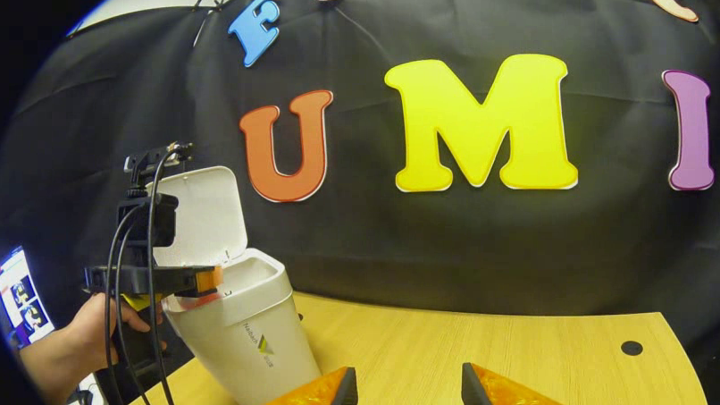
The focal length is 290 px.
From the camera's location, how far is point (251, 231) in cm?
84.3

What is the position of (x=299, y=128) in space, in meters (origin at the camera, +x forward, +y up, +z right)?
(0.689, 0.211, -0.154)

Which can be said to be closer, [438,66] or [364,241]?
[438,66]

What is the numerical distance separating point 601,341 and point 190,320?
2.460 feet

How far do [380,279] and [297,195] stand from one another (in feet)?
1.041

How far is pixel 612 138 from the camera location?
1.220 ft

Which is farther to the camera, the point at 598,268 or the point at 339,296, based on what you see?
the point at 339,296

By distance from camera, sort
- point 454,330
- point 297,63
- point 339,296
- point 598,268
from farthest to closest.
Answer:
1. point 339,296
2. point 297,63
3. point 454,330
4. point 598,268

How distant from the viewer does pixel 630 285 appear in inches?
15.82

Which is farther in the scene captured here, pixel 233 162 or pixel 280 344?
pixel 233 162

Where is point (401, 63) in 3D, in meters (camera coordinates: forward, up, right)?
(0.551, 0.342, 0.073)

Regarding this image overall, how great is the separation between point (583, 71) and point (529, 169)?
27.1cm

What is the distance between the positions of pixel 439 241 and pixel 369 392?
0.376 meters

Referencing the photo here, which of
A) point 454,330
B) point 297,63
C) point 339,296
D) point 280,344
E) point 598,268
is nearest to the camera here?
point 280,344

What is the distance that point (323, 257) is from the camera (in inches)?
29.15

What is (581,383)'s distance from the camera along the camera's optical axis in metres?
0.294

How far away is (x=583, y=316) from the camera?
1.582 ft

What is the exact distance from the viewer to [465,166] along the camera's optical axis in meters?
0.528

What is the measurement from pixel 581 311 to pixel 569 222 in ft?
0.886

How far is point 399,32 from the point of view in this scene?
0.541 metres

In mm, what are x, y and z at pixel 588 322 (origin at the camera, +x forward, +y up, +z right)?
(457, -303, 525)

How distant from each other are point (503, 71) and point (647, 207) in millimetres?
423

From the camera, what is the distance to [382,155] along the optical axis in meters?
0.606
